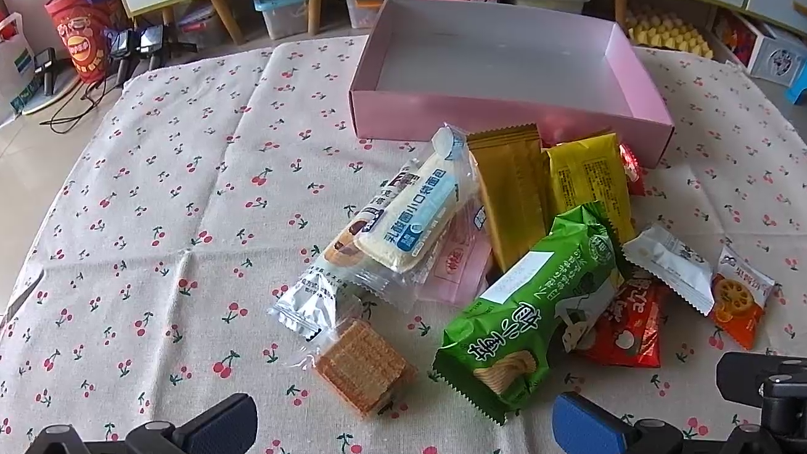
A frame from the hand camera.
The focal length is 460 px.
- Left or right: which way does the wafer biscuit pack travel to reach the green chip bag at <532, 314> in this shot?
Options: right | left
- right
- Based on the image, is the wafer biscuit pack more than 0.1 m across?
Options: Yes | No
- No
